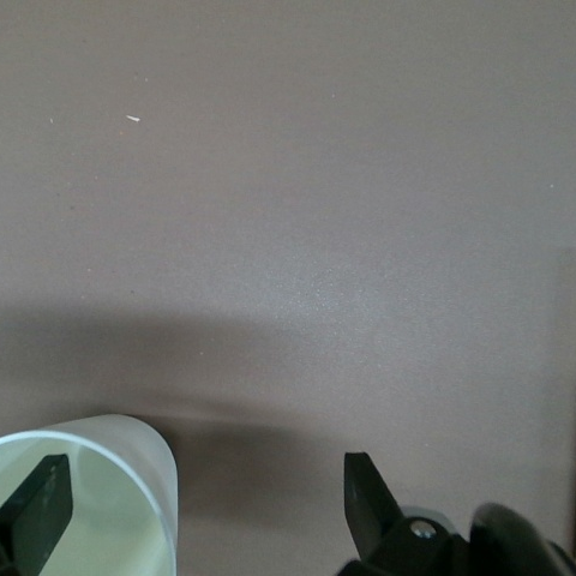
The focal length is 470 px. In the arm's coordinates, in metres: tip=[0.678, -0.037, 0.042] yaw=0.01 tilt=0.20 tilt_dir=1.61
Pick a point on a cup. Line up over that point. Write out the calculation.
Cup: pixel (120, 533)
Spot straight below the gripper: (212, 432)
Gap right in the image ≈ -0.041 m
Gap up in the image ≈ -0.044 m
Image right, in the arm's axes = (cos(yaw), sin(yaw)) = (cos(0.01), sin(0.01)) = (1.000, 0.010)
Image up, in the arm's axes = (-sin(yaw), cos(yaw)) = (-0.010, 1.000)
Move = gap right × image right + gap up × image up = -0.041 × (1.000, 0.010) + (-0.044) × (-0.010, 1.000) = (-0.041, -0.044) m
Goal = tip + move = (0.678, -0.037) + (-0.041, -0.044) = (0.637, -0.081) m
Distance to move = √((-0.041)² + (-0.044)²) = 0.060 m
Already lined up (within 0.02 m)? 0.060 ≥ 0.02, so no
